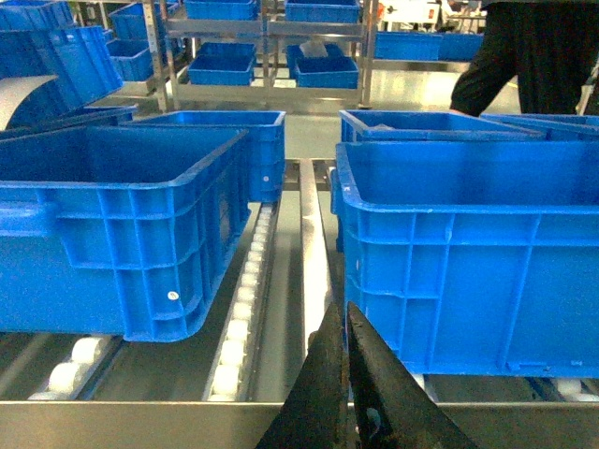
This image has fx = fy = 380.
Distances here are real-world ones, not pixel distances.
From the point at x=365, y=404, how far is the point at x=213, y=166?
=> around 0.402 metres
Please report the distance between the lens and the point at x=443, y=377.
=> around 0.375 metres
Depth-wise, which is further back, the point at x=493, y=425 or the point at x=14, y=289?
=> the point at x=14, y=289
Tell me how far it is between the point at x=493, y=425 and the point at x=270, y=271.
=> around 0.386 metres
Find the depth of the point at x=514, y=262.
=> around 0.295 metres
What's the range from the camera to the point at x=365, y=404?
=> around 0.083 metres
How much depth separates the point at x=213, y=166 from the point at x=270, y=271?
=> around 0.157 metres
